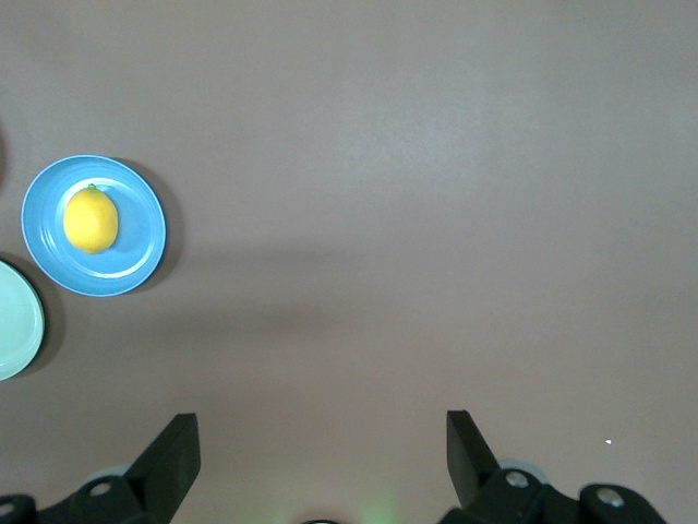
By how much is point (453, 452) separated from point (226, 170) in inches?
21.22

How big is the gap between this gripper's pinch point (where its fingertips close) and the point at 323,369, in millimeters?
501

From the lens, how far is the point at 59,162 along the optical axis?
56.9cm

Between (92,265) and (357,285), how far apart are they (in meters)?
0.387

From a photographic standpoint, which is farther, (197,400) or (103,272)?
(197,400)

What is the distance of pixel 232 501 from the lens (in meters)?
0.692

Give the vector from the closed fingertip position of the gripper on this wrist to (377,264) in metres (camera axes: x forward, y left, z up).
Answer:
(0.460, -0.049, 0.058)

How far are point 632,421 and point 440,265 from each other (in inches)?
16.26

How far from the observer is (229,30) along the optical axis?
0.563m

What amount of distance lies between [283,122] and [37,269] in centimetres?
42.3

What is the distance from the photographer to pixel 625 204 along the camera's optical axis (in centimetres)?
61.2

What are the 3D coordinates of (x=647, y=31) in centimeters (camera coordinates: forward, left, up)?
(57.0, -40.2, 31.6)

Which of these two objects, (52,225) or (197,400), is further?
(197,400)

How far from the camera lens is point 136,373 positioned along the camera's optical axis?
2.133 ft

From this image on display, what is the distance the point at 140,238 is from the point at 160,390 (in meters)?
0.240

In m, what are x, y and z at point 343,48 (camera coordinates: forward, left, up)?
(0.569, 0.012, 0.292)

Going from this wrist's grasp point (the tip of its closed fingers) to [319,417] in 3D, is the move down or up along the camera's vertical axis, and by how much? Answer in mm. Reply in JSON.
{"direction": "down", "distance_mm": 184}

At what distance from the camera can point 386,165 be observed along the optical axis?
0.598m

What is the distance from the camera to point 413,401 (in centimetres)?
66.4

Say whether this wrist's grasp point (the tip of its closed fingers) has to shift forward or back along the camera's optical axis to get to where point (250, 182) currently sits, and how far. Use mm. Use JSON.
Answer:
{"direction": "forward", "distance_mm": 437}

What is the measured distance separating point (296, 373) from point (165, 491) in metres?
0.543

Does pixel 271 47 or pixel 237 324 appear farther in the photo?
pixel 237 324

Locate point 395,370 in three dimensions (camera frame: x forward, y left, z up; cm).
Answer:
(65.5, -6.8, -16.6)

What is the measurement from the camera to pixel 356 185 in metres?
0.603

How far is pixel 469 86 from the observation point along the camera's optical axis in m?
0.580
